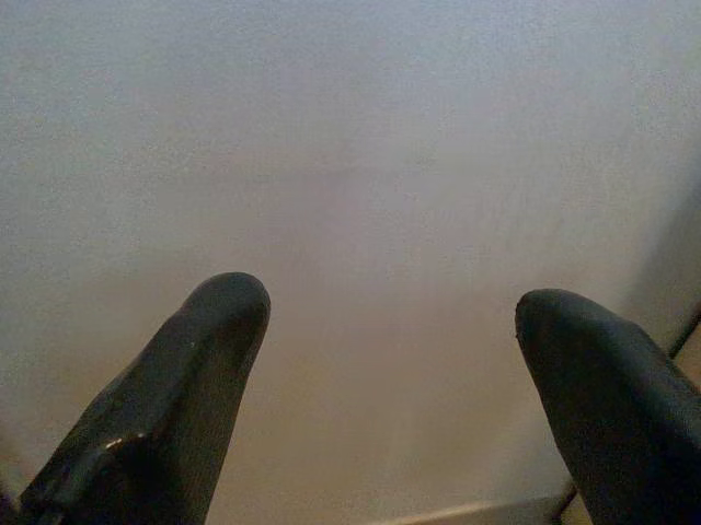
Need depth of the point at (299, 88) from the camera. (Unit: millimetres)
It's roughly 277 millimetres from the lens.
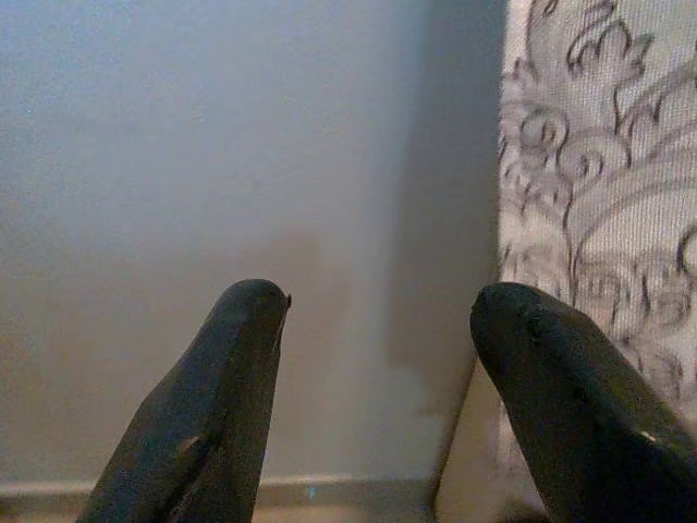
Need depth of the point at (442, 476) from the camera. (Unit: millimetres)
It's roughly 636 millimetres from the lens.
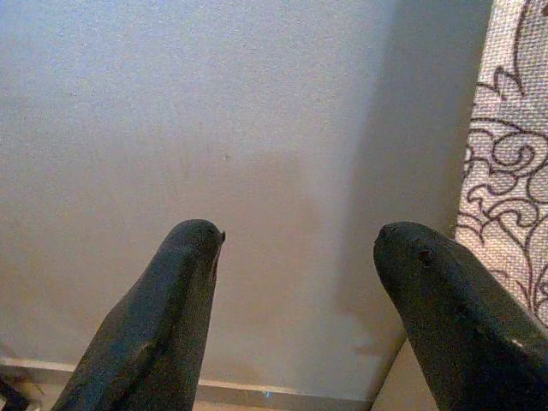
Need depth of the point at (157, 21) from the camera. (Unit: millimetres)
It's roughly 265 millimetres from the lens.
